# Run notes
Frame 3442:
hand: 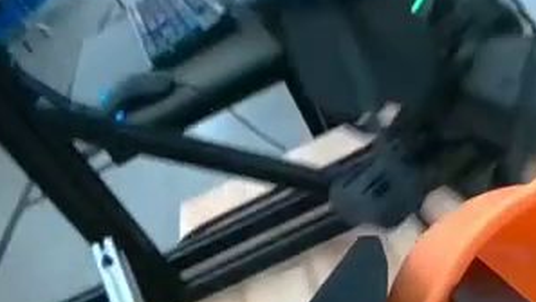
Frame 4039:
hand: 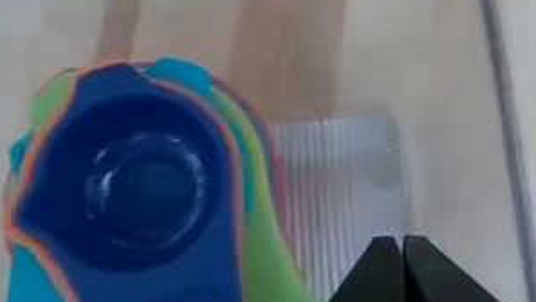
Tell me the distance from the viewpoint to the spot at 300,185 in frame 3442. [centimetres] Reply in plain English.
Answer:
Looking through the camera, the spot at 300,185 in frame 3442 is about 52.3 centimeters away.
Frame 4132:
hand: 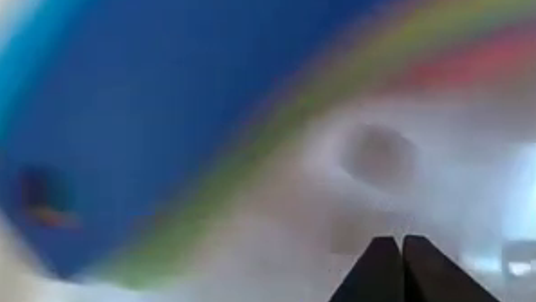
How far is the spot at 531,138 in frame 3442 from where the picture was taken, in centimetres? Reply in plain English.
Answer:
From where the picture was taken, the spot at 531,138 in frame 3442 is about 28.4 centimeters away.
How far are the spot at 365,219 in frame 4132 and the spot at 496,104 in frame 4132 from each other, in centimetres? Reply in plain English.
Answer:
The actual distance between the spot at 365,219 in frame 4132 and the spot at 496,104 in frame 4132 is close to 4.7 centimeters.
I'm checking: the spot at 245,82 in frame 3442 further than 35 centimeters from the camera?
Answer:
Yes
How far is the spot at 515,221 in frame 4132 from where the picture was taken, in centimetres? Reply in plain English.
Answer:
The range from the camera to the spot at 515,221 in frame 4132 is 14.7 centimeters.
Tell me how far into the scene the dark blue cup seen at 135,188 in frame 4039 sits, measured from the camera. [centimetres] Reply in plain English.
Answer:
The dark blue cup seen at 135,188 in frame 4039 appears at a camera distance of 17.2 centimeters.
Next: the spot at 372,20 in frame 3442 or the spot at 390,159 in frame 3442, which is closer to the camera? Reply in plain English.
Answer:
The nearer to the camera, of the spot at 372,20 in frame 3442 and the spot at 390,159 in frame 3442, is the spot at 372,20 in frame 3442.
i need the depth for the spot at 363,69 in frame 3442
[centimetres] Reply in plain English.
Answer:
The range from the camera to the spot at 363,69 in frame 3442 is 25.9 centimeters.
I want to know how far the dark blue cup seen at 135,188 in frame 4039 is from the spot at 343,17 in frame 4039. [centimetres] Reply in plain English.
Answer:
Measured point to point, the dark blue cup seen at 135,188 in frame 4039 and the spot at 343,17 in frame 4039 are 13.0 centimeters apart.
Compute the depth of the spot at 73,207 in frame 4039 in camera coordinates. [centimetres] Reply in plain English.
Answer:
Seen from the camera, the spot at 73,207 in frame 4039 lies at a depth of 17.0 centimeters.
